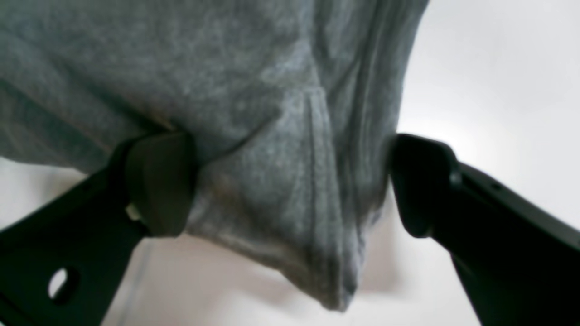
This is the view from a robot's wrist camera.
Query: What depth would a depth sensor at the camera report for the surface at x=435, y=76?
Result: It's roughly 4.8 inches from the lens.
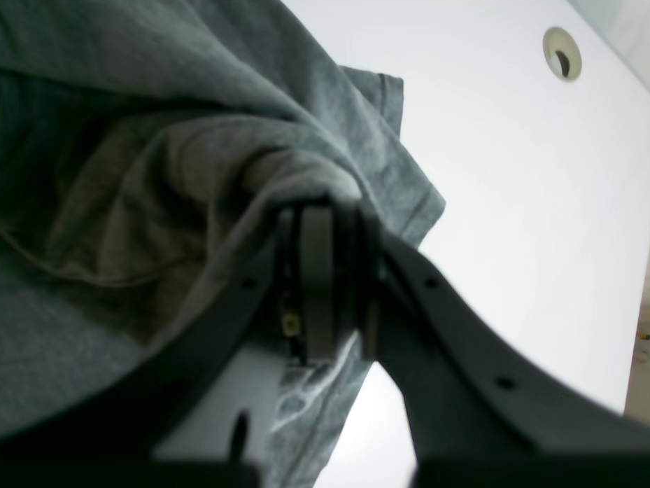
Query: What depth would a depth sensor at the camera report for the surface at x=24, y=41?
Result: It's roughly 7.0 inches from the lens.
